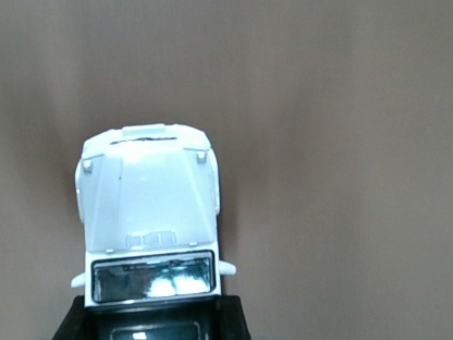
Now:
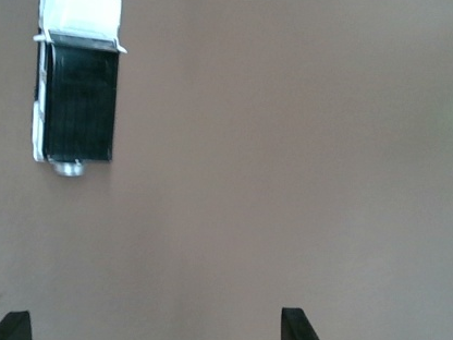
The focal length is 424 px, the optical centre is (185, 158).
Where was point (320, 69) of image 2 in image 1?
out of view
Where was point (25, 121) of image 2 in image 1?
hidden
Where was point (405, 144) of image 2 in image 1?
out of view
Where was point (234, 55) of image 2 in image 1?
out of view
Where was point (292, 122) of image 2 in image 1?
out of view
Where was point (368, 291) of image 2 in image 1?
out of view
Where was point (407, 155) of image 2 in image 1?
out of view
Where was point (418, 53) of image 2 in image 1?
out of view
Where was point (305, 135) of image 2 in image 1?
out of view
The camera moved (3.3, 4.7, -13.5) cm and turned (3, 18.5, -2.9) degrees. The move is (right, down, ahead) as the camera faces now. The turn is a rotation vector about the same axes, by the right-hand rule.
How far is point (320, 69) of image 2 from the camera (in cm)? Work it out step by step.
Same point in image 1: out of view, so can't triangulate
Depth by eye ≈ 37.7 cm
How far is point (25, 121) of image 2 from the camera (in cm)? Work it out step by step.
Same point in image 1: hidden, so can't triangulate
Depth by eye ≈ 29.2 cm
